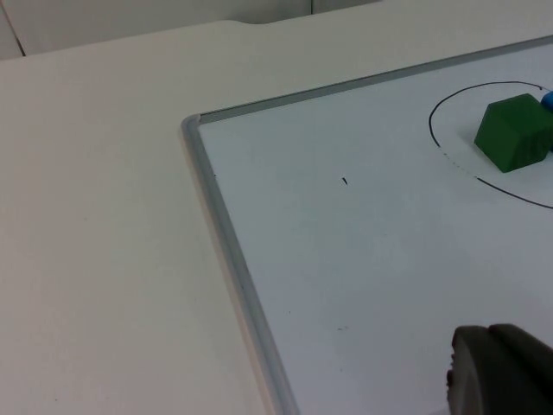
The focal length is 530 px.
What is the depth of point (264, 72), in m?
0.650
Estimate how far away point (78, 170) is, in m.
0.539
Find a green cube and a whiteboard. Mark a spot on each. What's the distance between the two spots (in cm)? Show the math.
Green cube: at (515, 131), depth ≈ 49.0 cm
Whiteboard: at (378, 235), depth ≈ 47.5 cm
Offset across the image ≈ 15.8 cm
Depth offset = 49.0 - 47.5 = 1.5 cm
Total distance = √(offset across the image² + depth offset²) = √(15.8² + 1.5²) = 15.9 cm
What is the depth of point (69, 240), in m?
0.480
